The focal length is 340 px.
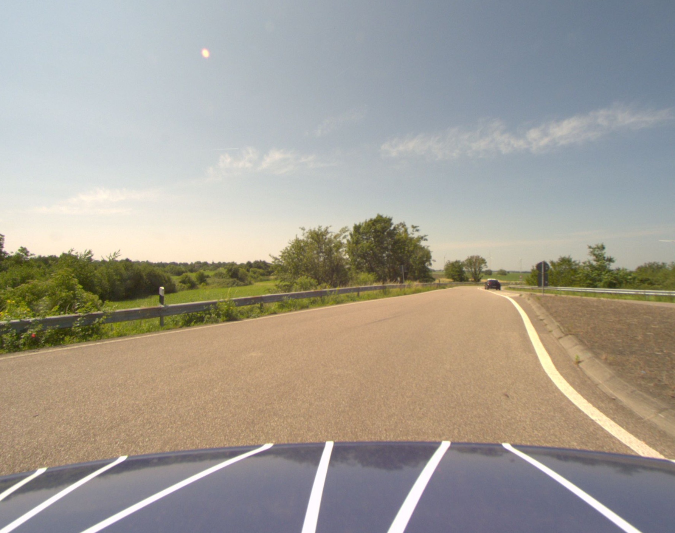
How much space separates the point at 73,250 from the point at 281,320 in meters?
55.2

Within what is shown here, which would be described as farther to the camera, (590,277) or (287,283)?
(590,277)

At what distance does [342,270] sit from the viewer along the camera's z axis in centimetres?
2780

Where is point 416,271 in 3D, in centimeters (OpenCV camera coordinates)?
(1278, 78, 5653)

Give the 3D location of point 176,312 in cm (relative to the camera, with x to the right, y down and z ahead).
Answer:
(-458, 132, 963)

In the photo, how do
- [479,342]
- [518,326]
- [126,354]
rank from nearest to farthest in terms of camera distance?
[126,354]
[479,342]
[518,326]

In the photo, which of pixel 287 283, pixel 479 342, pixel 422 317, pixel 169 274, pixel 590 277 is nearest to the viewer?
pixel 479 342

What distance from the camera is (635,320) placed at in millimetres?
9321

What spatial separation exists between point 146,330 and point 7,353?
9.63ft

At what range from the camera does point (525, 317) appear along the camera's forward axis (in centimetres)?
1148

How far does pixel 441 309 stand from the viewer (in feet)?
46.2

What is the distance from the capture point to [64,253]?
50.4 meters

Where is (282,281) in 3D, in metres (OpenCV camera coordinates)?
(-3.97, 1.05, 24.52)

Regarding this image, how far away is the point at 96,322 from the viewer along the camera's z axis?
8.03 metres

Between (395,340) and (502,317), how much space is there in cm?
552

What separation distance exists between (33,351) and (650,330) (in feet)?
44.3

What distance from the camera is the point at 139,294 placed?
6686 centimetres

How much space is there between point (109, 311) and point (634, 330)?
12.2 meters

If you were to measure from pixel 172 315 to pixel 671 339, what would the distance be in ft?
37.8

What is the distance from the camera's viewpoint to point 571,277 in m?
47.3

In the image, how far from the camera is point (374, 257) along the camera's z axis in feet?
117

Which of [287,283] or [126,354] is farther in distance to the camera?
[287,283]
